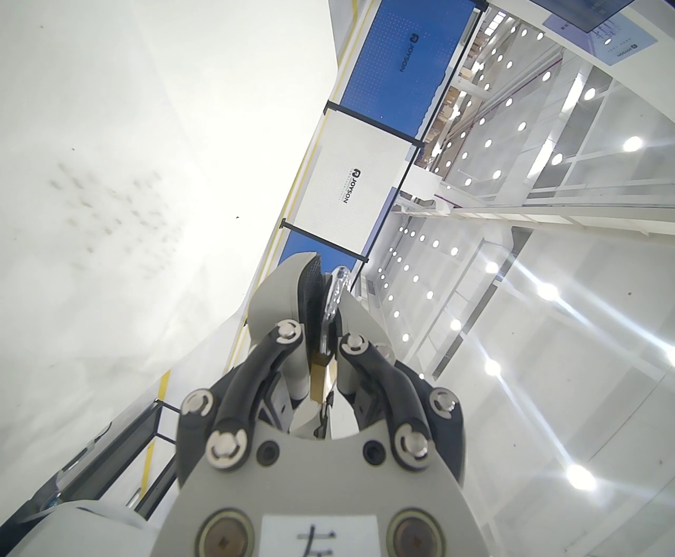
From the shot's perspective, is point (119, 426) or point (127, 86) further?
point (119, 426)

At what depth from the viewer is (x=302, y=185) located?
3.128 metres

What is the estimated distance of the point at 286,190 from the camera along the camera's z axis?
55.9 centimetres

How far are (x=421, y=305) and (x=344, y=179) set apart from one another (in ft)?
28.941

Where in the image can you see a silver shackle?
(337, 285)

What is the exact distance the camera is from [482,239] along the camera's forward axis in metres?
9.395

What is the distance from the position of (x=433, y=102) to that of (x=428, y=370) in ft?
29.562

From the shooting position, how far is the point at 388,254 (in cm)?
1250.1

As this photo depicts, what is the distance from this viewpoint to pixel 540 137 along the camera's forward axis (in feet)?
26.610

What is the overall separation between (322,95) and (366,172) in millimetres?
2654

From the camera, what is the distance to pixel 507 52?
1022.9cm

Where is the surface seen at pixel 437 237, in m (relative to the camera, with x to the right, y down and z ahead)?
(4.875, -1.875, 11.204)

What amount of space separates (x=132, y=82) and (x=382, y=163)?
3088mm

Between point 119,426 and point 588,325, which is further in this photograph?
point 588,325

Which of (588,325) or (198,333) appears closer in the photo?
(198,333)

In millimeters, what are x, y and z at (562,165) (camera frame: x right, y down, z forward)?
(7539, -3653, 7578)

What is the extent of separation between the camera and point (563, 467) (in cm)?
519.0

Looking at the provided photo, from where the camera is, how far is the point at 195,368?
259.6cm
